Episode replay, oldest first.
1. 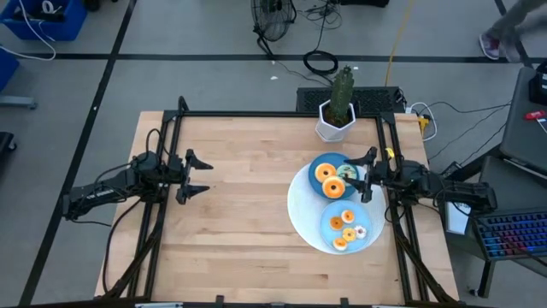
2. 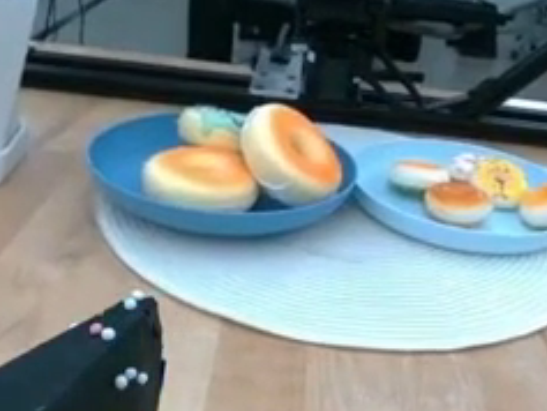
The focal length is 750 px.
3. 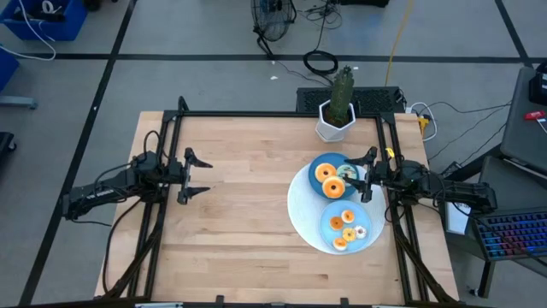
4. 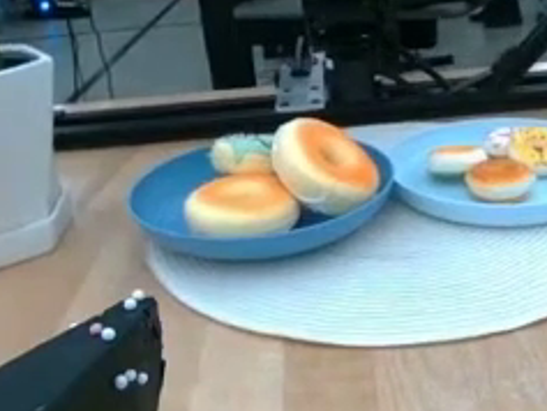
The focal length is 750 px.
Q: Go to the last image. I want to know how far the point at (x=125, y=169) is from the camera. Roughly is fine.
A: 28 inches
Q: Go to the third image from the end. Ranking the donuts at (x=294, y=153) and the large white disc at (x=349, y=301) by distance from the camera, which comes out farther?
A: The donuts
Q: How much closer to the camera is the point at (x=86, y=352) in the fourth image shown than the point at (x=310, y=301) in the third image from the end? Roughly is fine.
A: 15 inches
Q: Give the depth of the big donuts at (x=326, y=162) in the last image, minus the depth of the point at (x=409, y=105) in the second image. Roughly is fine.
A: -9 inches
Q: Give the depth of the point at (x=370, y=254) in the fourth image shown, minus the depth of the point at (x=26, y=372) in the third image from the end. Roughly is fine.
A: 17 inches
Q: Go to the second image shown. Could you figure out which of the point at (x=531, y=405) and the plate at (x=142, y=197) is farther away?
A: The plate at (x=142, y=197)
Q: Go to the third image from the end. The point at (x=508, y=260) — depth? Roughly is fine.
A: 21 inches
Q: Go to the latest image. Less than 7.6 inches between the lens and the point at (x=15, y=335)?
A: No
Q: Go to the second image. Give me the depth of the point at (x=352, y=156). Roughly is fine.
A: 25 inches
